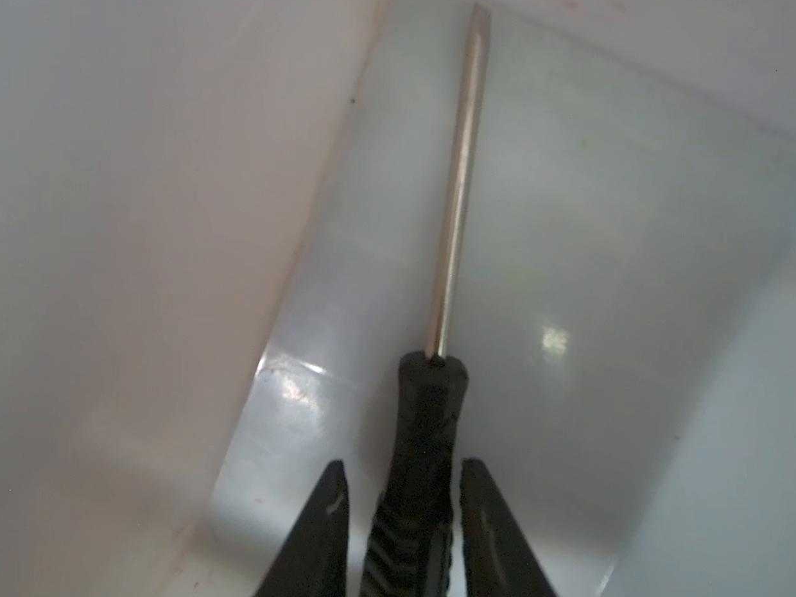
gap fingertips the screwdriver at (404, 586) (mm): 17
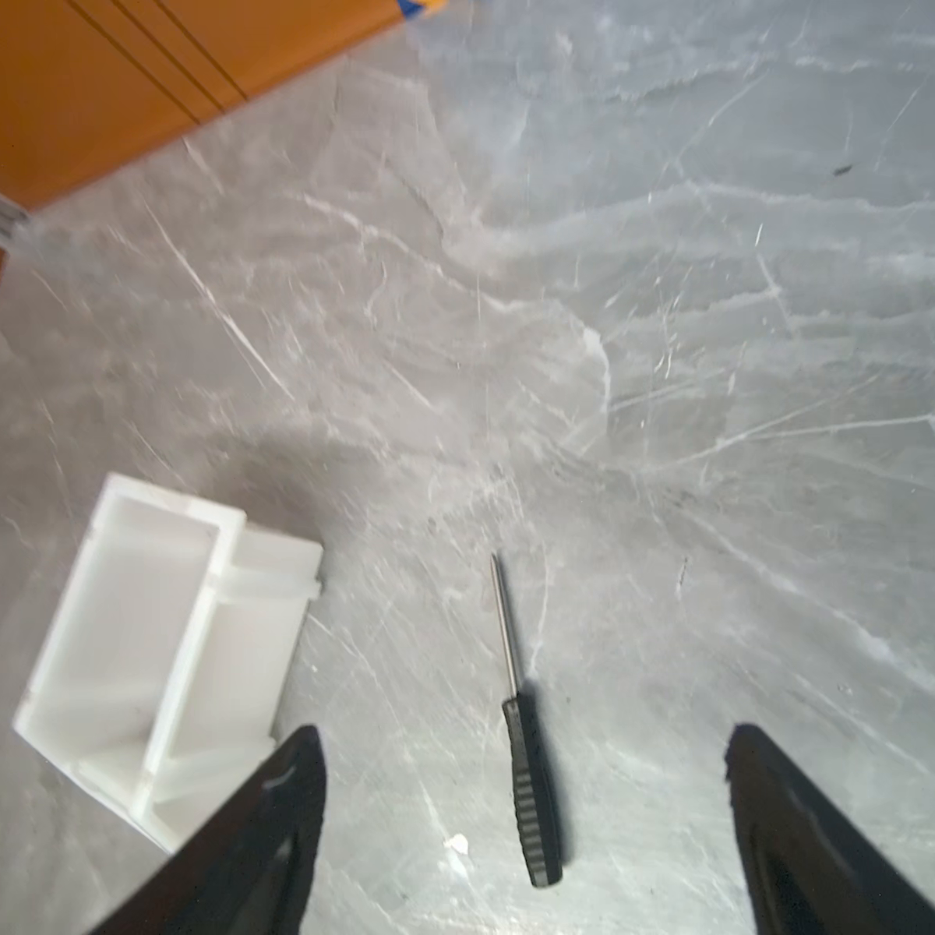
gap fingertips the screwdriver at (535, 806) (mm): 175
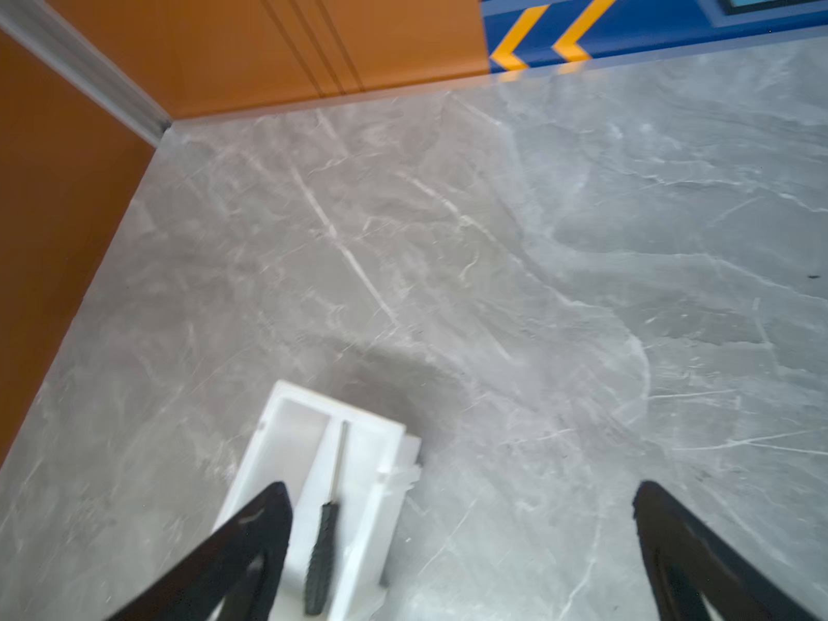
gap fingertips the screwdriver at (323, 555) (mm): 279
